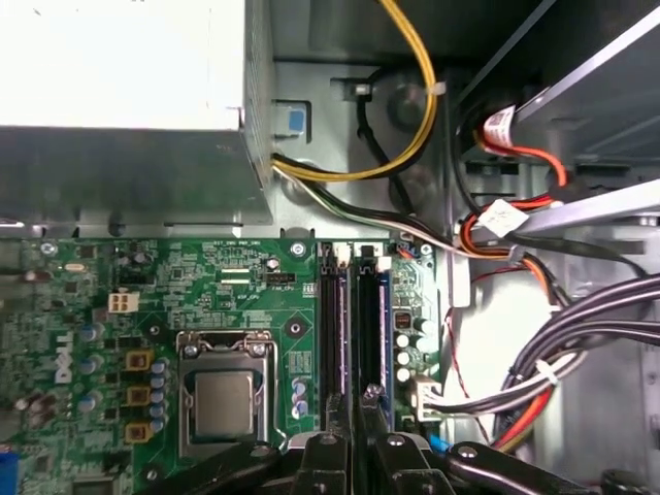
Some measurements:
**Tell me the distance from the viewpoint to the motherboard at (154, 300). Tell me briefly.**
Around 21.9 centimeters.

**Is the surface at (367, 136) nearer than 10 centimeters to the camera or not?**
No

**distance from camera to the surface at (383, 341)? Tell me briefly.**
About 21.0 centimeters from the camera.

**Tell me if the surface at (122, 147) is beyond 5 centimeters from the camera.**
Yes

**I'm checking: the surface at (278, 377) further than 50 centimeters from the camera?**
No

